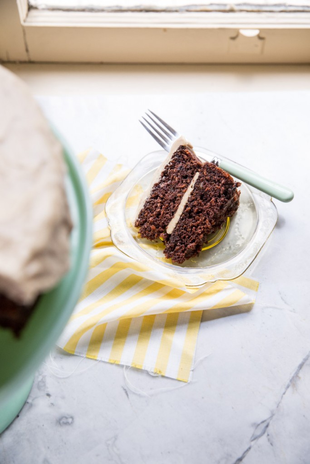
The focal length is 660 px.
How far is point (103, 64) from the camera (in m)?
0.840
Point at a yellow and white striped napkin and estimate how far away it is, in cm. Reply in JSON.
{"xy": [137, 298], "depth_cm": 65.4}
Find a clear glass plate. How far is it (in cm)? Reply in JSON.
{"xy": [214, 255], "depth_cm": 68.2}
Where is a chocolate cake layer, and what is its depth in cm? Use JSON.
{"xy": [202, 213], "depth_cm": 69.7}
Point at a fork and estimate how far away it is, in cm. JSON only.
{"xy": [226, 163], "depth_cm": 70.8}
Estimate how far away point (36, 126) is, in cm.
41.8
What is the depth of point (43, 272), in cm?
39.9
